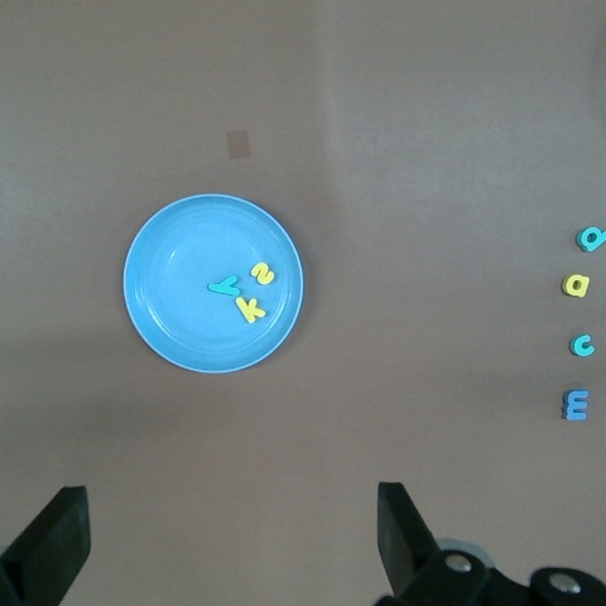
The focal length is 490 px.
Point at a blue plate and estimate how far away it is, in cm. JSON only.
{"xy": [207, 239], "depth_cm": 55.1}
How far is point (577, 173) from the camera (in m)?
0.55
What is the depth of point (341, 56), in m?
0.53
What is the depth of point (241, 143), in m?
0.54
